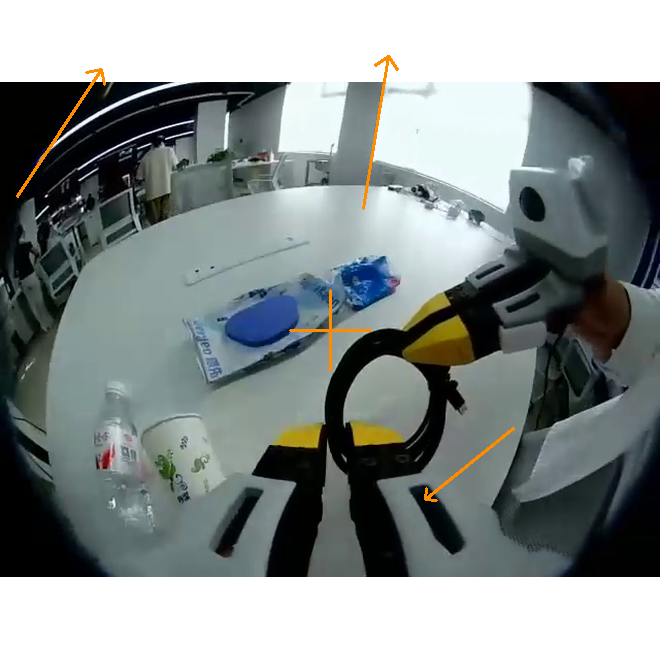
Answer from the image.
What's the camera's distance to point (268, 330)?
27.2 cm
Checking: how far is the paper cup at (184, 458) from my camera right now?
11.4 cm
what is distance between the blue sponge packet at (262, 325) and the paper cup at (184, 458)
19.2 cm
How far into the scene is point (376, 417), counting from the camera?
22.1 cm
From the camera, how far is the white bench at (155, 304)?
29.1 cm
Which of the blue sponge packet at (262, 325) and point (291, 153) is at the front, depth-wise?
The blue sponge packet at (262, 325)
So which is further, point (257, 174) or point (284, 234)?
Point (257, 174)
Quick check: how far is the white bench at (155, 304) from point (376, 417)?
40.5 cm
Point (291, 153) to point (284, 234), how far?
389.3 cm
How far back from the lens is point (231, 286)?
34.2 cm
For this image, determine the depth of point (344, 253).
46.1 cm
